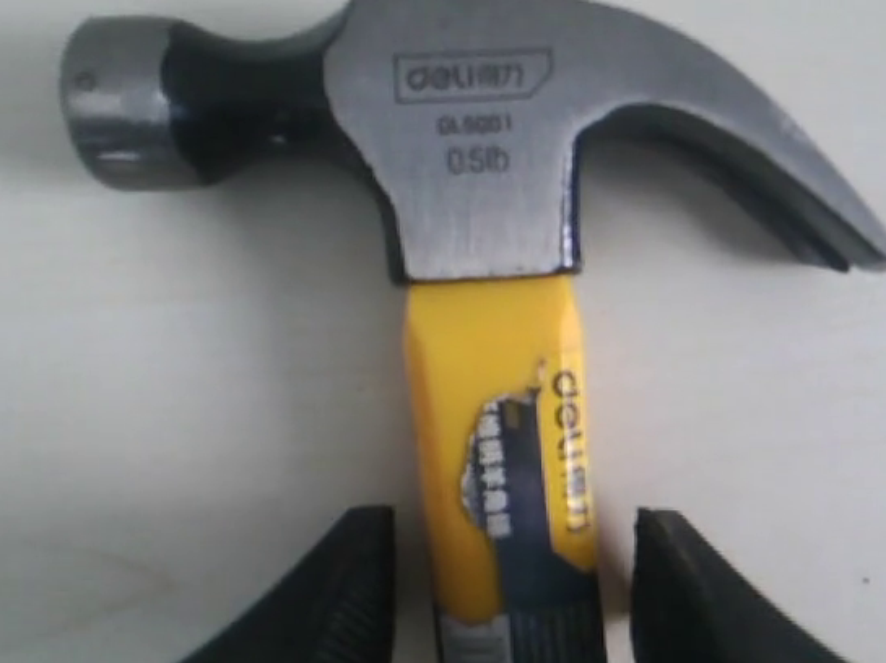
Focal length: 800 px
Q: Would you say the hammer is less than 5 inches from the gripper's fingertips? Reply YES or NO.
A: YES.
